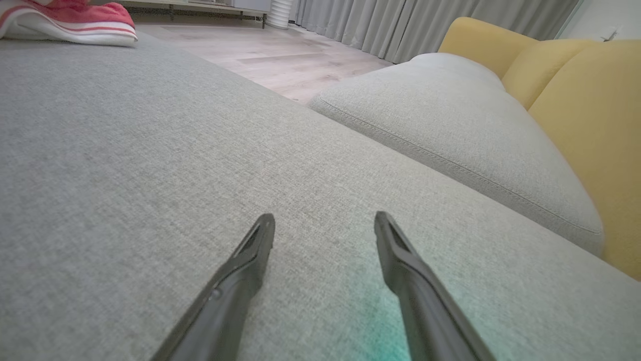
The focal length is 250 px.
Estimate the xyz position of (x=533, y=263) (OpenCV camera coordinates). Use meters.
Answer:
(0.138, 0.041, 0.156)

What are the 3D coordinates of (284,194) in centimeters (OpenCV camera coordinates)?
(-2.0, -0.4, 13.8)

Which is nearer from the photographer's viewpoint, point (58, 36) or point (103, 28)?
point (58, 36)

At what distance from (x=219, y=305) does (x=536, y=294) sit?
0.162 meters

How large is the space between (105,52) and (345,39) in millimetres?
3749

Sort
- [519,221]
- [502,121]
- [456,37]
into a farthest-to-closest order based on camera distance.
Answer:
1. [456,37]
2. [502,121]
3. [519,221]

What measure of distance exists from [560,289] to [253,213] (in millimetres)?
184

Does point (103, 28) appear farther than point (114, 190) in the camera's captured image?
Yes

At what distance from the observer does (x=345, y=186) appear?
0.160 metres

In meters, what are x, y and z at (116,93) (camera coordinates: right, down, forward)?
(-0.151, -0.079, 0.178)

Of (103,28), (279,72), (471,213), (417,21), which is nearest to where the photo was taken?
(471,213)

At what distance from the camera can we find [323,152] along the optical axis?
0.191m

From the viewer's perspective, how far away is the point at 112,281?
0.271ft

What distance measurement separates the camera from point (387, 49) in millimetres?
3167

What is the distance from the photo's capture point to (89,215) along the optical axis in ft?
0.322

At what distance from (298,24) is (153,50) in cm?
399.2

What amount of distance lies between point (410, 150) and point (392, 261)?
0.347 metres

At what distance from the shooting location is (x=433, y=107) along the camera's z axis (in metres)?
0.464

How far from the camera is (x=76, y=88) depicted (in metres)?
0.169

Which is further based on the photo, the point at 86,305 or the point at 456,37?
the point at 456,37

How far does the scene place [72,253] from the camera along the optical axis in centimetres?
8.6

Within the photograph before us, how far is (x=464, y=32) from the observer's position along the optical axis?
2199 mm

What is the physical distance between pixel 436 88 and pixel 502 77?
6.714ft
